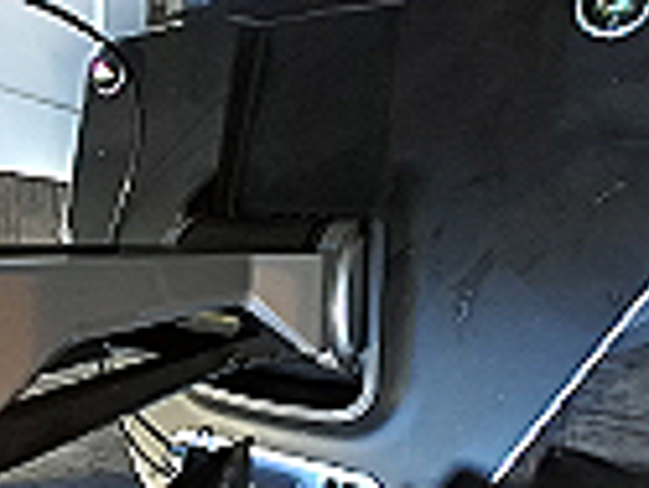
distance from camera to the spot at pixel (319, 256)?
0.327 metres
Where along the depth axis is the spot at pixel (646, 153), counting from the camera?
0.351 metres
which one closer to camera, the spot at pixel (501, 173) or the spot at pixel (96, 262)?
The spot at pixel (96, 262)
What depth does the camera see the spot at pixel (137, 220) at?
0.539 metres
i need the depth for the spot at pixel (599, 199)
0.359 metres
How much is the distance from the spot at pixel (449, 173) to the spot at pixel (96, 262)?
0.315 metres
